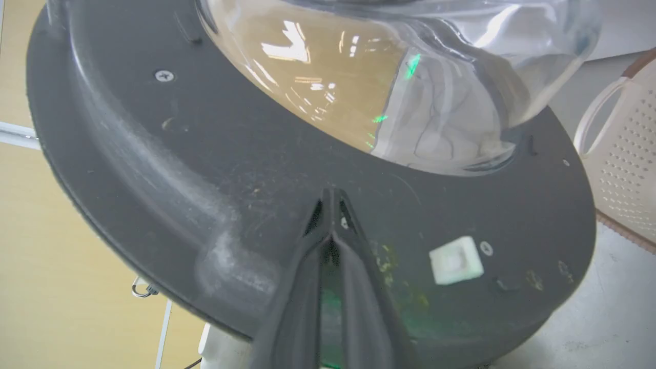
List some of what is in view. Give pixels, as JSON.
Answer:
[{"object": "bowl", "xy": [359, 76]}]

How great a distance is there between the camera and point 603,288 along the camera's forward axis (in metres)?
0.370
